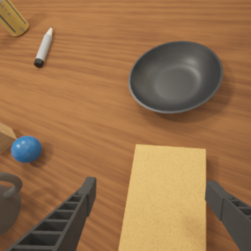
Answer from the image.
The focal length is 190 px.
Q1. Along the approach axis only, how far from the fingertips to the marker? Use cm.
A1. 30.6

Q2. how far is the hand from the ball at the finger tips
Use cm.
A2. 21.2

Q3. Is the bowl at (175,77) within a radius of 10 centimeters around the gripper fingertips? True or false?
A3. False.

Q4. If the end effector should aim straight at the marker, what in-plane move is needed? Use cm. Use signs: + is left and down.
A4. 20.6, -16.6

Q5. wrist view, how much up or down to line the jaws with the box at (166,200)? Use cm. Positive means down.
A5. 4.6

